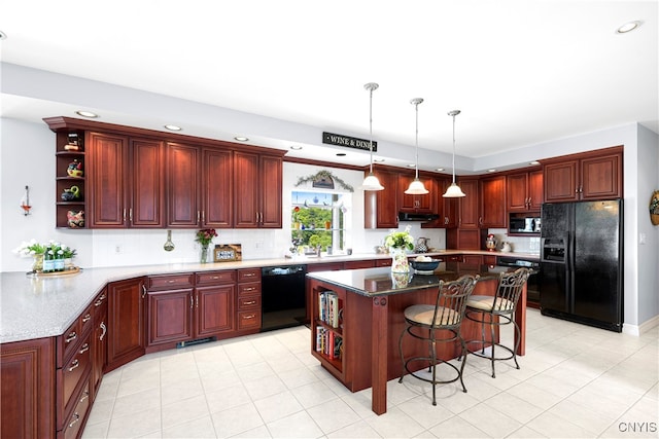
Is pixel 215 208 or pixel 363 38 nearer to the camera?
pixel 363 38

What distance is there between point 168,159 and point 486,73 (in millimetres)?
3441

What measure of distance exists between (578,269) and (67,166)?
652 centimetres

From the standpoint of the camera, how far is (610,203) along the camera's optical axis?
4012 millimetres

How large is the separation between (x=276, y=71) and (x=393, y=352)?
106 inches

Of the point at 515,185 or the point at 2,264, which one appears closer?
the point at 2,264

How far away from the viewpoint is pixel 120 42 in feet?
7.30

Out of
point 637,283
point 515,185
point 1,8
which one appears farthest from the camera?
point 515,185

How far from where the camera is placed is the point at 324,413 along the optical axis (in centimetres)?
228

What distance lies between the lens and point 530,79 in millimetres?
2750

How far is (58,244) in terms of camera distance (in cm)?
313

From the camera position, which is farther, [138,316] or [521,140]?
[521,140]

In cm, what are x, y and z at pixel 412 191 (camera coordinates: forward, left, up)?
(343, -93, 31)

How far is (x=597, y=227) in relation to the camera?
411cm

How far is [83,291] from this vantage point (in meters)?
2.31

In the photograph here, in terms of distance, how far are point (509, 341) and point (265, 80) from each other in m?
3.95

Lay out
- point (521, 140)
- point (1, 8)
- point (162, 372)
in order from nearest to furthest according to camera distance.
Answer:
point (1, 8)
point (162, 372)
point (521, 140)

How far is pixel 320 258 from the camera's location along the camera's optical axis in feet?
14.9

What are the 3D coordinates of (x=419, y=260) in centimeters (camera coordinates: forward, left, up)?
(305, -90, -41)

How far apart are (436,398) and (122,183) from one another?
374 cm

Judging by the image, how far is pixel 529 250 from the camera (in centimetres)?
571

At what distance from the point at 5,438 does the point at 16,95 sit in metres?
2.58

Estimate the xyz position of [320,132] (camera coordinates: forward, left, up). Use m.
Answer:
(4.10, 0.12, 1.18)
